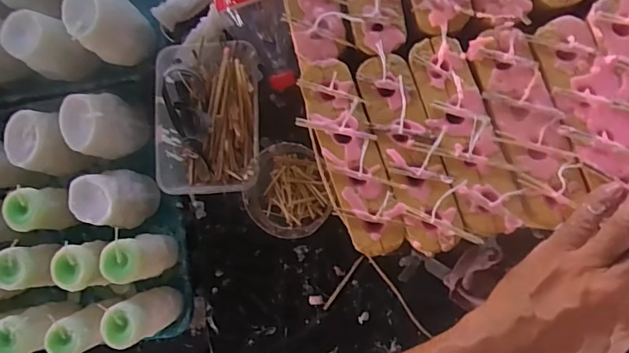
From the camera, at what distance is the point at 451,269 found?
1.873ft

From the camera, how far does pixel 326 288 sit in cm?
59.1

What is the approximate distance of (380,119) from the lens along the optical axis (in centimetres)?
38.6

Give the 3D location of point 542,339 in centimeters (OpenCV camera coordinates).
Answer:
(15.1, 10.8, 31.7)

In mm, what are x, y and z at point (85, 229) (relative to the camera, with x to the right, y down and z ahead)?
(-327, 76, 690)

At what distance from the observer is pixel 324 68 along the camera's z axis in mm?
394

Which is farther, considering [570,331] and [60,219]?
[60,219]

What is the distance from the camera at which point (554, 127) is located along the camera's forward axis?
367 millimetres

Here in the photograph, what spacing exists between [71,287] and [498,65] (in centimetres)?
52.6

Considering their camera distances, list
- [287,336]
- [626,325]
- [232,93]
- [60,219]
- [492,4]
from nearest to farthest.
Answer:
[626,325], [492,4], [232,93], [287,336], [60,219]

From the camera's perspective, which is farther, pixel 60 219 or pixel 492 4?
pixel 60 219

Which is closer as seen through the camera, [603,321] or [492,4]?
[603,321]

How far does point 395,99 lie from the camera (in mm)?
384

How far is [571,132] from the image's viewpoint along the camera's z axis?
0.365 m

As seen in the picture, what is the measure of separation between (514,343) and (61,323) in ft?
1.643

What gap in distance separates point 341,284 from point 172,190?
23.0 centimetres

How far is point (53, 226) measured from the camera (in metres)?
0.664

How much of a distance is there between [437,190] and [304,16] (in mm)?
178

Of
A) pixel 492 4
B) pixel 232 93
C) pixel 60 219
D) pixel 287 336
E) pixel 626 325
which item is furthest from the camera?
pixel 60 219

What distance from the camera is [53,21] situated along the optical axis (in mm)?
581

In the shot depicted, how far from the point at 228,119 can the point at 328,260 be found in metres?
0.209

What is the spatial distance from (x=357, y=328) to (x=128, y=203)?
0.322 m

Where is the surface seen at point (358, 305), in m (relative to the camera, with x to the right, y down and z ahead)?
(0.054, 0.158, 0.587)
